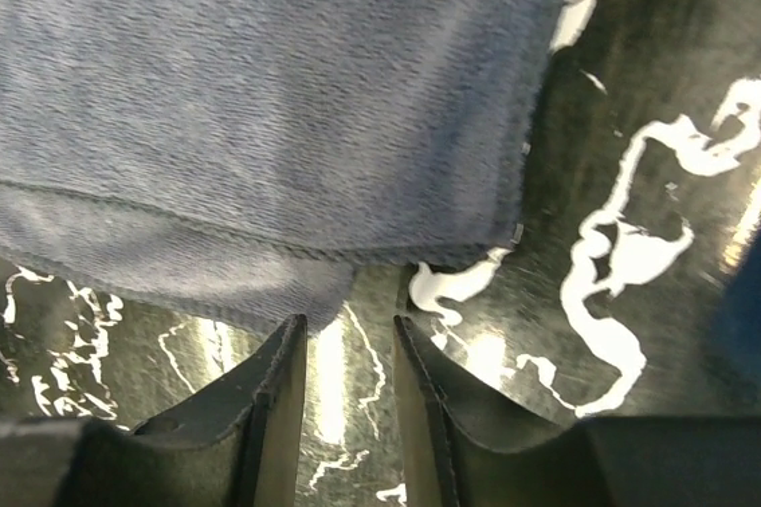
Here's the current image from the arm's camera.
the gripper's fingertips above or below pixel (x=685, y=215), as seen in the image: Below.
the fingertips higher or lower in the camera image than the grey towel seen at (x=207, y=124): Lower.
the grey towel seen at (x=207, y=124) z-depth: 137 mm.
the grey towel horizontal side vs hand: Left.
